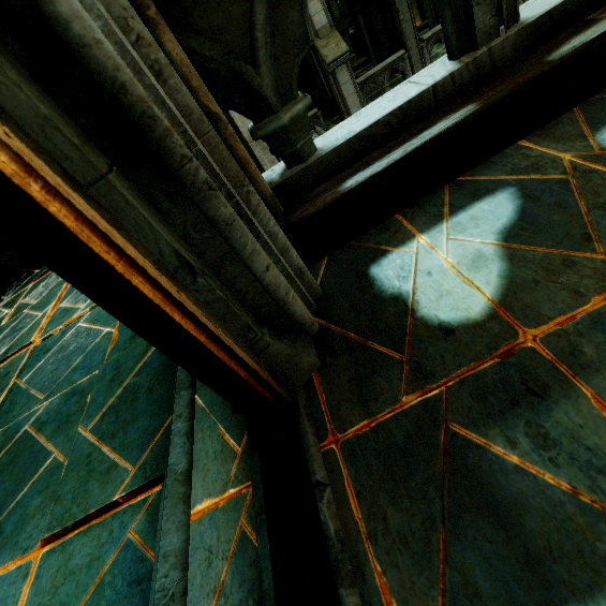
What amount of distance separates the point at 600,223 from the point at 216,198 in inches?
44.9

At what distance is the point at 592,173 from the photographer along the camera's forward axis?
1150 millimetres

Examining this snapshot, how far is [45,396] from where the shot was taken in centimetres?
254

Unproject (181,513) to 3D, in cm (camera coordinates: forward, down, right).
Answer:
(107, 65, -37)

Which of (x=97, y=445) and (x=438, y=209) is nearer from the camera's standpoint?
(x=438, y=209)

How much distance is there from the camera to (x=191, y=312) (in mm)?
837

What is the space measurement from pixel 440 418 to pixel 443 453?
0.29ft

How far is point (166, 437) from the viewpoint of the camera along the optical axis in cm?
153

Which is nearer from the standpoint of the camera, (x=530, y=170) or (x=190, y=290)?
(x=190, y=290)

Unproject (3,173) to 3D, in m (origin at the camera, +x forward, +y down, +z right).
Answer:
(0.58, -0.21, -0.48)

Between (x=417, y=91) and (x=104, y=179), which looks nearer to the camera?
(x=104, y=179)

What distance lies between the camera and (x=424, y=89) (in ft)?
4.83

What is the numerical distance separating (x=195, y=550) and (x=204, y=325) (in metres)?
0.65

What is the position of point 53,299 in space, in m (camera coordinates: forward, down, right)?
(3.98, -0.03, -2.78)

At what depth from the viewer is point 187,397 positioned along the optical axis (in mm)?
1433

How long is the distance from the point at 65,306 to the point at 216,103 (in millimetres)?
3251

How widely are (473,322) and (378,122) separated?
1.00 metres

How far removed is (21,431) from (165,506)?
1.84m

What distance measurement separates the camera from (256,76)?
1.38 metres

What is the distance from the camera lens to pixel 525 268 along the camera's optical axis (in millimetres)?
1033

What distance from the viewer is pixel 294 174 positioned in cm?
157

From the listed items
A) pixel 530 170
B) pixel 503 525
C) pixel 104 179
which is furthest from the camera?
pixel 530 170

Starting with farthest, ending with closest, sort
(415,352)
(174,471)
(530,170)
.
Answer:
(530,170)
(174,471)
(415,352)
